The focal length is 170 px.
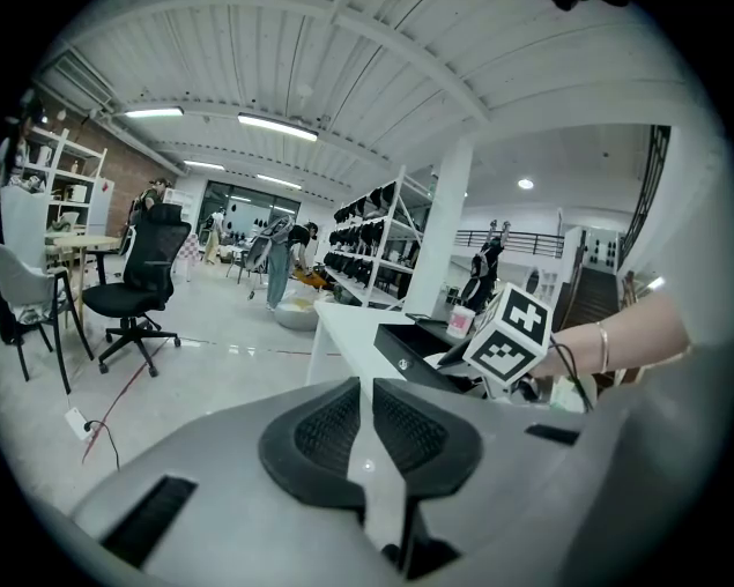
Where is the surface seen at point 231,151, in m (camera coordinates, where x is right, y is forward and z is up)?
(-3.625, 3.152, 3.802)

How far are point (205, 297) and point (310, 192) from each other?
14.793 ft

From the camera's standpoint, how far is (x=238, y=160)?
3.330 m

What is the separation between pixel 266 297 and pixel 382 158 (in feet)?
10.965

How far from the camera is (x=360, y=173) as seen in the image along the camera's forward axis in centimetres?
379.4

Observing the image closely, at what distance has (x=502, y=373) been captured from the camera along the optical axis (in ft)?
0.498

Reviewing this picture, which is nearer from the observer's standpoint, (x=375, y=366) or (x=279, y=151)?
(x=375, y=366)

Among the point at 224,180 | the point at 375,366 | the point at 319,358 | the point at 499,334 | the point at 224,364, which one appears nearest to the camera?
the point at 499,334

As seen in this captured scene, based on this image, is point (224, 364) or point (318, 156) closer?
point (224, 364)

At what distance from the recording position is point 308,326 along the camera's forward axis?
207.7 centimetres

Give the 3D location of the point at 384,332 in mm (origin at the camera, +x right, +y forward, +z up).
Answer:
(39, 381, -86)

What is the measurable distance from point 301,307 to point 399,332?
1835mm

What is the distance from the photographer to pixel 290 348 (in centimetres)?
164.5

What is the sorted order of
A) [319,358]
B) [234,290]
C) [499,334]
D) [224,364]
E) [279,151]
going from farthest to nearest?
1. [279,151]
2. [234,290]
3. [224,364]
4. [319,358]
5. [499,334]

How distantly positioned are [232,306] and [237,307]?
0.220 feet

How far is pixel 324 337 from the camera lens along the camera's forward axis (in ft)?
2.169

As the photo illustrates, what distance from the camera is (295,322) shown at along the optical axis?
2.003 metres

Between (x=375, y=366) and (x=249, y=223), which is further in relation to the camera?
(x=249, y=223)

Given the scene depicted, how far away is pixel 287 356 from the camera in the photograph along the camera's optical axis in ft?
4.908

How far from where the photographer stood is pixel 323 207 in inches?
205.63

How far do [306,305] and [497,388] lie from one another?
7.107 feet

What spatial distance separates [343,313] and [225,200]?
6937 millimetres

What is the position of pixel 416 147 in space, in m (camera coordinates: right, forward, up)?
(0.803, 2.250, 2.350)
